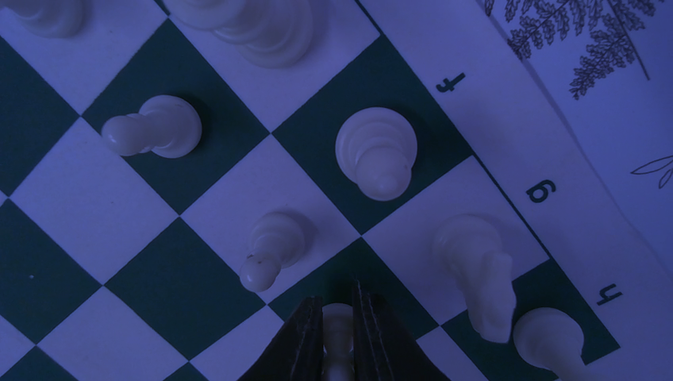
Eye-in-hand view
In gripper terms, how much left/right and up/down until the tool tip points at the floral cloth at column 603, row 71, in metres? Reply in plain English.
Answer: The horizontal and vertical correction to target the floral cloth at column 603, row 71 is 0.061 m right and 0.063 m up.
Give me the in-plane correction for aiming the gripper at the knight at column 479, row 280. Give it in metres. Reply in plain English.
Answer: To center the knight at column 479, row 280 on the tool axis, the gripper moves 0.028 m right and 0.024 m up.
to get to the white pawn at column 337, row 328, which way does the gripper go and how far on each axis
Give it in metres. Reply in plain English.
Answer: The end effector reaches the white pawn at column 337, row 328 with its fingertips after moving 0.002 m left, 0.002 m down and 0.003 m back.
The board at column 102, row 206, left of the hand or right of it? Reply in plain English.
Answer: To grasp the board at column 102, row 206, the jaws have to slide left.
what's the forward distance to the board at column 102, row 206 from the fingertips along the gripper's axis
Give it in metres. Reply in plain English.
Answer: Moving straight along its axis, the tool tip reaches the level of the board at column 102, row 206 after 0.014 m.
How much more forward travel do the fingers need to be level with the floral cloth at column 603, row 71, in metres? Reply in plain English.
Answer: The approach depth from the fingertips to the floral cloth at column 603, row 71 is about 0.015 m.
